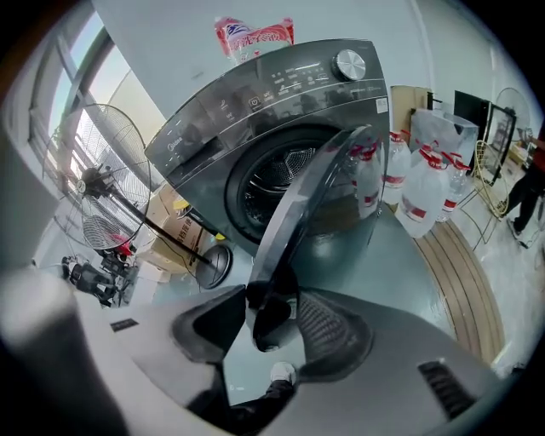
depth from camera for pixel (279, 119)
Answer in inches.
I'd say 8 inches.

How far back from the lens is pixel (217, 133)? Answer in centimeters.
Pixel (217, 133) sits about 21 centimeters away.

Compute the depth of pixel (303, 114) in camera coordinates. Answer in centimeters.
Roughly 20 centimeters from the viewpoint.

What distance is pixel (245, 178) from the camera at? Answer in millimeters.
Maybe 301 millimeters.

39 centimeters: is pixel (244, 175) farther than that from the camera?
No.

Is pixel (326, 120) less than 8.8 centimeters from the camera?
No.

